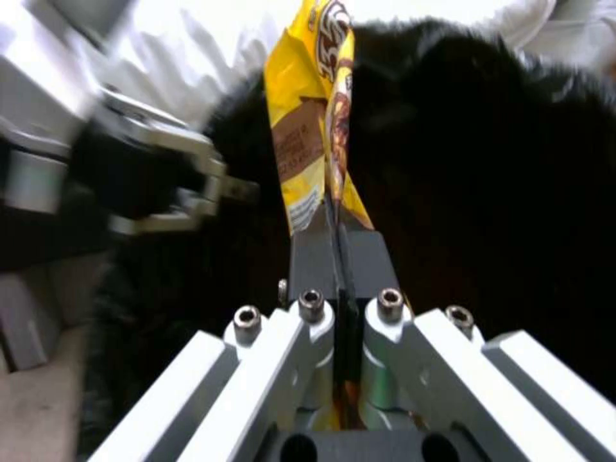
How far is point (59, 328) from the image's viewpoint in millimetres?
704

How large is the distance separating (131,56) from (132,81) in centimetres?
3.1

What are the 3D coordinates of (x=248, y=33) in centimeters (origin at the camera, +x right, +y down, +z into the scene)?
(-10.9, -26.7, 56.2)

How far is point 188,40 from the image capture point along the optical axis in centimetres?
54.0

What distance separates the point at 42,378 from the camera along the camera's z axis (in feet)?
2.02

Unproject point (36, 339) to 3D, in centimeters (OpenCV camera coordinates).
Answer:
(-55.8, 16.3, 64.1)

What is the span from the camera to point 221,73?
1.791 ft

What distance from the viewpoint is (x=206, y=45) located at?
546mm

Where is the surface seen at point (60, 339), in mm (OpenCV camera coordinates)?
(-559, 179, 704)

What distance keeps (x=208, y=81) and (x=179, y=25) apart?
0.09m

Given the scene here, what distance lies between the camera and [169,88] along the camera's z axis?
1.722ft

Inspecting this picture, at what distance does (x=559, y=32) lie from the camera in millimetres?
785

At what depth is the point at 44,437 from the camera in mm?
505

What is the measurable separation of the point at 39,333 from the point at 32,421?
166 mm

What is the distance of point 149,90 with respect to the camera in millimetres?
520
